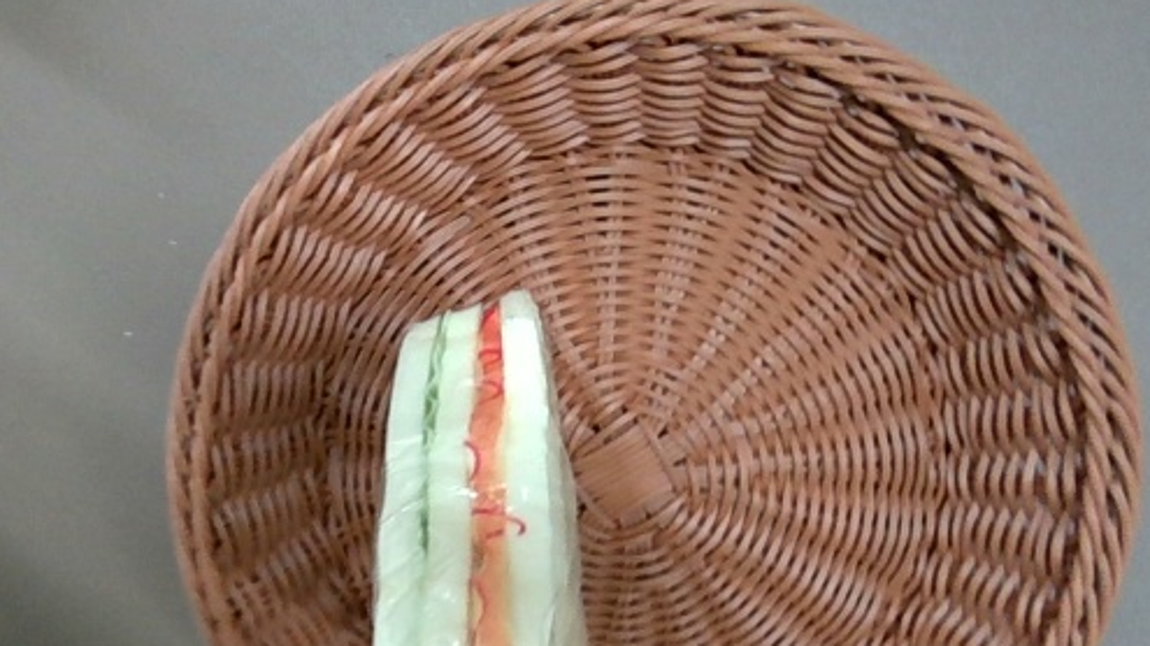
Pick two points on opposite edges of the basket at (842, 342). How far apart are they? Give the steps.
Physical size ≈ 29.2 cm
Edge pixels: (191, 598), (1114, 304)
Size in pixels = √((1114 - 191)² + (598 - 304)²) = 969 px
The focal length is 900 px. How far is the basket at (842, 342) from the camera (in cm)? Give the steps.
Depth = focal length × physical size / size in pixels = 900 × 29.2 / 969 = 27.1 cm
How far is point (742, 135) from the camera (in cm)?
28.5
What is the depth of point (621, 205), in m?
0.300
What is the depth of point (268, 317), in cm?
29.1
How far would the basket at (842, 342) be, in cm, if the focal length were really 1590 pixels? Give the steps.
Depth = focal length × physical size / size in pixels = 1590 × 29.2 / 969 = 47.9 cm
